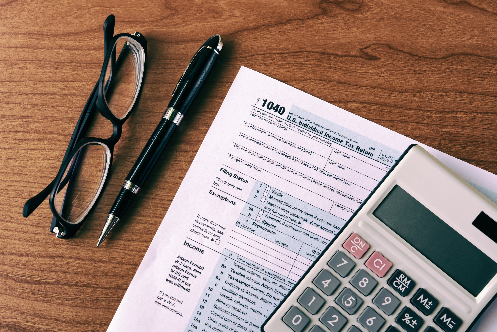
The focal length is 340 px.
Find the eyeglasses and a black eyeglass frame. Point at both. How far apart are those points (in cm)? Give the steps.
Eyeglasses: at (95, 151), depth ~ 20.9 cm
Black eyeglass frame: at (82, 130), depth ~ 21.3 cm
Difference in the image plane ~ 1.7 cm
Depth difference = 21.3 - 20.9 = 0.4 cm
Straight-line distance = sqrt(difference in the image plane**2 + depth difference**2) = sqrt(1.7**2 + 0.4**2) = 1.7 cm
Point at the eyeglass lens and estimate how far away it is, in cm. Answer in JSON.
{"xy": [124, 76], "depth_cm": 21.6}
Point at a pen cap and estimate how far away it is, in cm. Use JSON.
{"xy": [195, 74], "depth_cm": 20.1}
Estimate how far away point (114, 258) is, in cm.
20.1
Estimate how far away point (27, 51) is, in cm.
22.1
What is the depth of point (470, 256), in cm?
16.2
